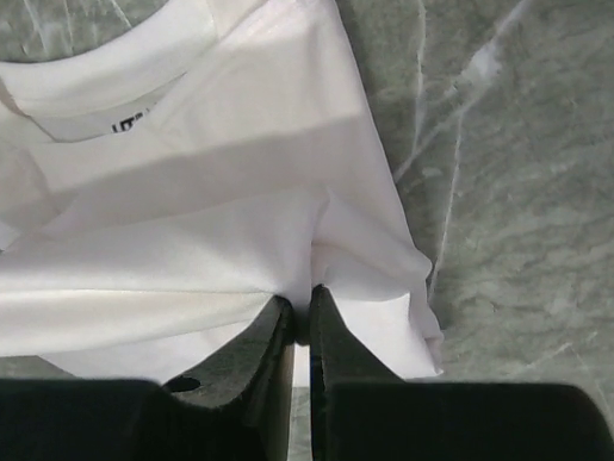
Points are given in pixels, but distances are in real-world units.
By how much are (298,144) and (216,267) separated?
9.8 cm

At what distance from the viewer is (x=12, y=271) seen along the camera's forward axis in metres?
0.200

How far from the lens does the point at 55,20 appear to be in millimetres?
244

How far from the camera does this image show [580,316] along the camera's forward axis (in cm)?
25.4

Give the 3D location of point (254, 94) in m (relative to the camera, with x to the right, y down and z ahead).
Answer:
(-0.025, -0.065, 0.227)

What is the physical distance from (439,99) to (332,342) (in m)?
0.155

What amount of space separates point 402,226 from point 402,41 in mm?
88

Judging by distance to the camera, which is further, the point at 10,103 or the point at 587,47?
the point at 10,103

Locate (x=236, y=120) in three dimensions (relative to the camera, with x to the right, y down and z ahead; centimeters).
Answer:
(-3.5, -5.5, 23.7)

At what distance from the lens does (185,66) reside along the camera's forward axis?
23.6cm

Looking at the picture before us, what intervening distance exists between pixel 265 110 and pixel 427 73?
7.8 cm

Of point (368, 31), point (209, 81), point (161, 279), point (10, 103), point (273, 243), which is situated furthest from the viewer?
point (10, 103)

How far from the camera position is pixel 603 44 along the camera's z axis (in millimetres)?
186

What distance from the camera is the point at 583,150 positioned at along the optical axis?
0.209 meters

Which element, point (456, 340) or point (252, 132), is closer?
point (252, 132)

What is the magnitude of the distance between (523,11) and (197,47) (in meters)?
0.147

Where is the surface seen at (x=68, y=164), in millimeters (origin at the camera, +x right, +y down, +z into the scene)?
(-145, -40, 289)

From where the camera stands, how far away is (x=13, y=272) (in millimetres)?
200

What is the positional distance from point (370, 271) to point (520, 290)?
10.3 centimetres

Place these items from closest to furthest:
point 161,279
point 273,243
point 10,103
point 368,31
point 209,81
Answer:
point 273,243
point 161,279
point 368,31
point 209,81
point 10,103

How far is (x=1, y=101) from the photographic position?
0.894 ft

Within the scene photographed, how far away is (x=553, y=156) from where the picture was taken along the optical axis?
0.701 ft

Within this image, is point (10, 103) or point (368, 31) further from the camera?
point (10, 103)
